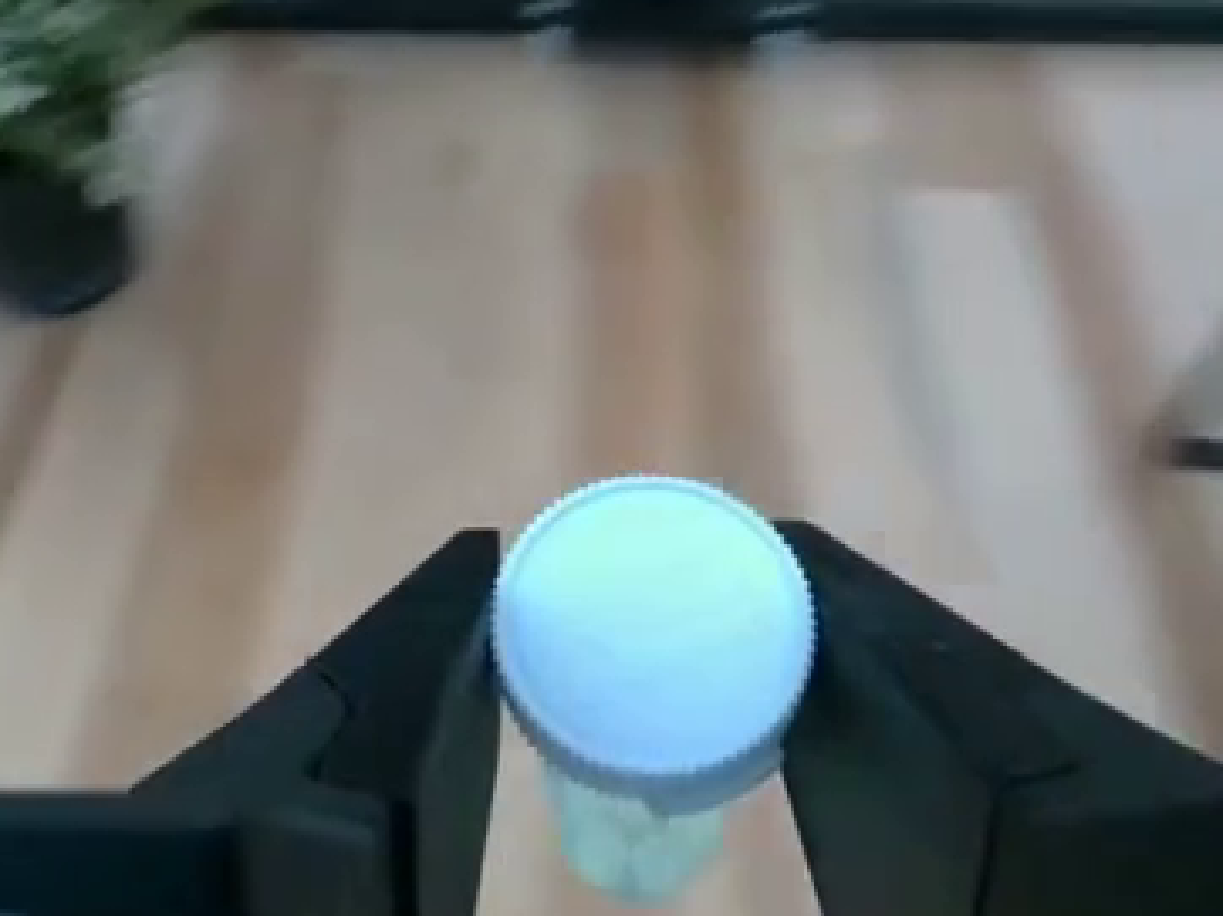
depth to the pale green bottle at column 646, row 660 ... 3 in
